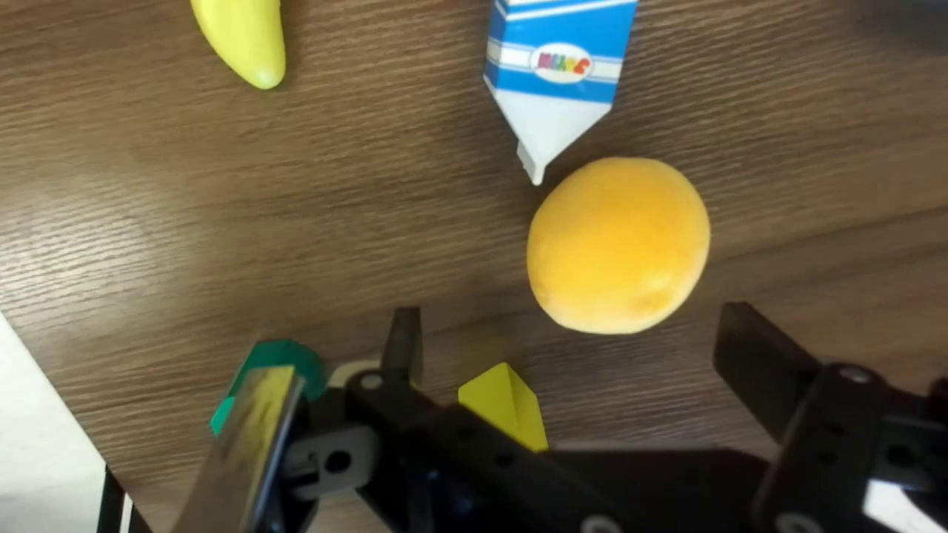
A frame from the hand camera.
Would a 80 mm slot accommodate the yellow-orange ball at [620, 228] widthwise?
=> yes
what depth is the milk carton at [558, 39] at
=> 164 mm
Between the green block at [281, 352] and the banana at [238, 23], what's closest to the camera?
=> the banana
